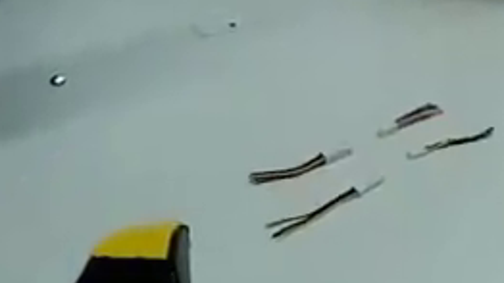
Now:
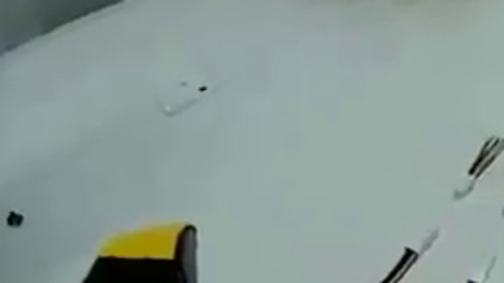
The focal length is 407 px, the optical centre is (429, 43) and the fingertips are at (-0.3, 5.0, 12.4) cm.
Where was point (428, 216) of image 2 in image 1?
[350, 140]
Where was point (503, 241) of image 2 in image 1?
[395, 173]
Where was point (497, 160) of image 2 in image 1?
[426, 120]
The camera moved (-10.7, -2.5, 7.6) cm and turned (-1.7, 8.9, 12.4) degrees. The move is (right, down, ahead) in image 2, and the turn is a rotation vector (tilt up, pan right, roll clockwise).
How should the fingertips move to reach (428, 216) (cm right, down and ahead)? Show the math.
Same point in image 1: (350, 140)
Lens distortion: noticeable, but triangulation still works here
With the camera's turn undone = (350, 140) rotated by (1.7, -8.9, -12.4) degrees = (306, 153)
Disparity in x = 306 - 428 = -122 px
Pixels from centre = 306 - 429 = -123 px
Depth = (focal length * move right - pixels from centre * move ahead) / disparity = (407 * (-10.7) - (-123) * 7.6) / (-122) = (-4354.9 - (-934.8)) / (-122) = -3420.1 / (-122) = 28.0 cm
Right of the camera: about -0.1 cm
Down from the camera: about 12.7 cm
From the fingertips = (right, down, depth) - fingertips = (-0.1, 12.7, 28.0) - (-0.3, 5.0, 12.4) = (0.2, 7.7, 15.6) cm
Between the fingers? no
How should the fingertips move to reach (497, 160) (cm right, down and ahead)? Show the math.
Same point in image 1: (426, 120)
Lens distortion: small
With the camera's turn undone = (426, 120) rotated by (1.7, -8.9, -12.4) degrees = (378, 114)
Disparity in x = 378 - 497 = -119 px
Pixels from centre = 378 - 429 = -51 px
Depth = (focal length * move right - pixels from centre * move ahead) / disparity = (407 * (-10.7) - (-51) * 7.6) / (-119) = (-4354.9 - (-387.6)) / (-119) = -3967.3 / (-119) = 33.3 cm
Right of the camera: about 5.7 cm
Down from the camera: about 10.0 cm
From the fingertips = (right, down, depth) - fingertips = (5.7, 10.0, 33.3) - (-0.3, 5.0, 12.4) = (6.0, 5.0, 20.9) cm
Between the fingers? no
